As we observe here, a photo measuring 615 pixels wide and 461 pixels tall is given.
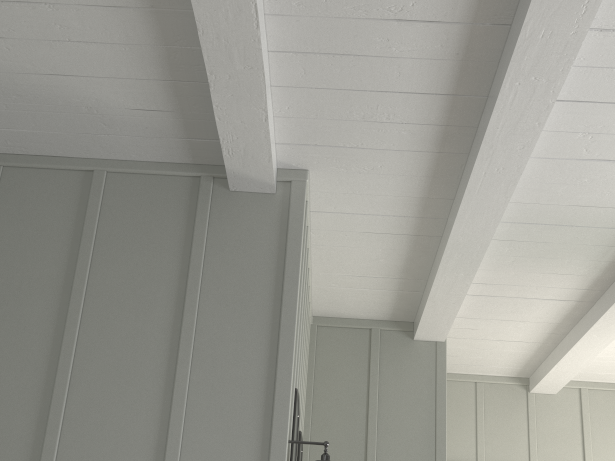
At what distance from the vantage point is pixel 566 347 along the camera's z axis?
16.1ft

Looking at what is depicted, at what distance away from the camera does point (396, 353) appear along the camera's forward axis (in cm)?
482

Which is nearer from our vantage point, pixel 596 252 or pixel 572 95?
pixel 572 95

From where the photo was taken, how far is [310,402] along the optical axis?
4.71 meters

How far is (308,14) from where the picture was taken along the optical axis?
7.93 feet

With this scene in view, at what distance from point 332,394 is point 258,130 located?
2.26 meters

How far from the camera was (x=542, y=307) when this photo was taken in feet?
14.8

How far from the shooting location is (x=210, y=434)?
9.53ft

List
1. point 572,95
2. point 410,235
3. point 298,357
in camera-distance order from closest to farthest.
point 572,95 < point 298,357 < point 410,235

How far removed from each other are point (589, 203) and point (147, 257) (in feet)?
5.49

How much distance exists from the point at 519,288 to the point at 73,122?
90.4 inches

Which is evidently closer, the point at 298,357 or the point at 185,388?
the point at 185,388

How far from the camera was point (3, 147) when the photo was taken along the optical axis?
3266 millimetres

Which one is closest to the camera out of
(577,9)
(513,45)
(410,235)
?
(577,9)

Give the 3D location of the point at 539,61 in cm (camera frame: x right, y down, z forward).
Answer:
(63, -46, 238)

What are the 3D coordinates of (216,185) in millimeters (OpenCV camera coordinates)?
(-336, -167, 3266)

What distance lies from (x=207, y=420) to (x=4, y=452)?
66cm

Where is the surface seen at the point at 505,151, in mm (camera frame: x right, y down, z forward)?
(640, -256, 2852)

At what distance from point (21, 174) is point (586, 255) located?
2.37m

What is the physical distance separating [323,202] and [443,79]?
39.1 inches

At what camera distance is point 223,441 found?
9.50 ft

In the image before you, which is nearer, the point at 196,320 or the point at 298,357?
the point at 196,320

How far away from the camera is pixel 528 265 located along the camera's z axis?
3995 millimetres
